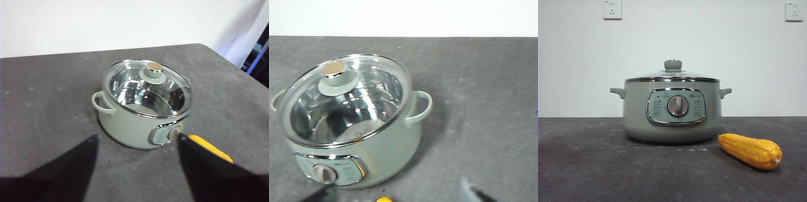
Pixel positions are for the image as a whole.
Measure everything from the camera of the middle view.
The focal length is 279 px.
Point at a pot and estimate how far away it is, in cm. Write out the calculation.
Pixel: (381, 151)
Edges: (296, 159), (411, 82)
Size in pixels = sqrt((411 - 296)^2 + (159 - 82)^2) = 138 px
True size: about 22.6 cm
Depth = focal length * true size / size in pixels = 279 * 22.6 / 138 = 45.7 cm
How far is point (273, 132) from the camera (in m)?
0.655
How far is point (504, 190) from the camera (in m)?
0.465
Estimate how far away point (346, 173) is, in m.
0.442
